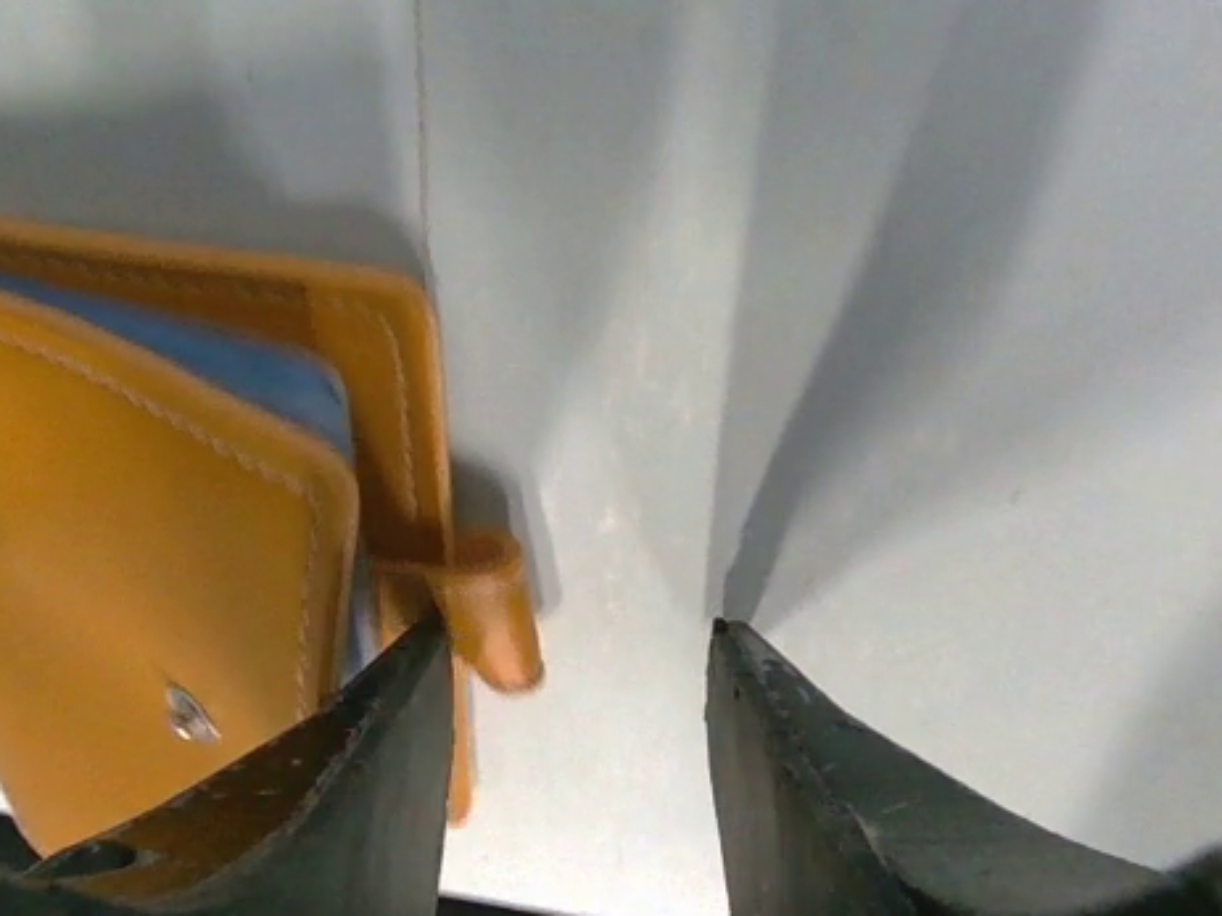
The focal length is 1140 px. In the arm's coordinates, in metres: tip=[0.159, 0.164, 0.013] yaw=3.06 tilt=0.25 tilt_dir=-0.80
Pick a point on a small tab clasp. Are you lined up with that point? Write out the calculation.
Small tab clasp: at (486, 603)
Where the gripper would land: (585, 619)
Offset right in the picture ~ -0.010 m
Offset up in the picture ~ 0.013 m
Picture right, in the arm's axes = (cos(yaw), sin(yaw)) = (cos(3.06), sin(3.06)) = (-0.997, 0.082)
Picture up, in the arm's axes = (-sin(yaw), cos(yaw)) = (-0.082, -0.997)
Move = offset right * picture right + offset up * picture up = -0.010 * (-0.997, 0.082) + 0.013 * (-0.082, -0.997) = (0.009, -0.014) m
Target = tip + move = (0.159, 0.164) + (0.009, -0.014) = (0.168, 0.150) m
Distance to move = sqrt(0.009**2 + (-0.014)**2) = 0.017 m
Lined up (within 0.02 m)? 0.017 < 0.02, so yes
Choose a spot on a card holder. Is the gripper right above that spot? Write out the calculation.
Card holder: at (114, 537)
Where the gripper would land: (585, 619)
Offset right in the picture ~ -0.050 m
Offset up in the picture ~ 0.025 m
Picture right, in the arm's axes = (cos(yaw), sin(yaw)) = (cos(3.06), sin(3.06)) = (-0.997, 0.082)
Picture up, in the arm's axes = (-sin(yaw), cos(yaw)) = (-0.082, -0.997)
Move = offset right * picture right + offset up * picture up = -0.050 * (-0.997, 0.082) + 0.025 * (-0.082, -0.997) = (0.048, -0.029) m
Target = tip + move = (0.159, 0.164) + (0.048, -0.029) = (0.207, 0.135) m
Distance to move = sqrt(0.048**2 + (-0.029)**2) = 0.056 m
Lined up (within 0.02 m)? 0.056 >= 0.02, so no
